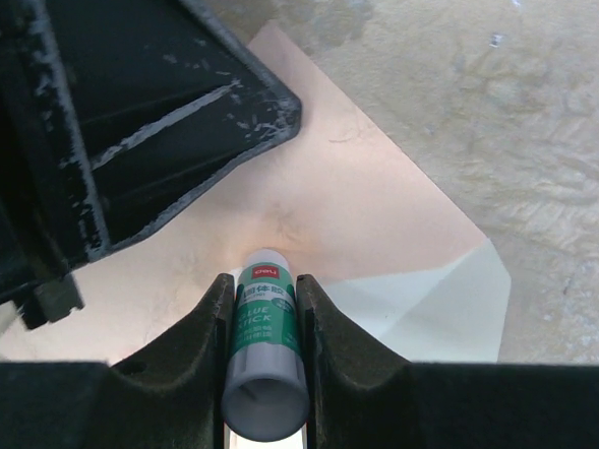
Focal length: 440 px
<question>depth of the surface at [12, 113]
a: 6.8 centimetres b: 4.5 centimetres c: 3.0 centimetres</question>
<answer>a</answer>
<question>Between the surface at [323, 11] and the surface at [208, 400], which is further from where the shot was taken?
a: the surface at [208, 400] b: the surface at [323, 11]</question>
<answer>b</answer>
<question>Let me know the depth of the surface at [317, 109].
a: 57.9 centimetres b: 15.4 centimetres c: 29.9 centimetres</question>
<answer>b</answer>
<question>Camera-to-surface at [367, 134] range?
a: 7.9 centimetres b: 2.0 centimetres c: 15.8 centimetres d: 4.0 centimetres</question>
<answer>c</answer>
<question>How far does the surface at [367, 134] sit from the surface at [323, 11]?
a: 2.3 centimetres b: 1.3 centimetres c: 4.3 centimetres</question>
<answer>c</answer>
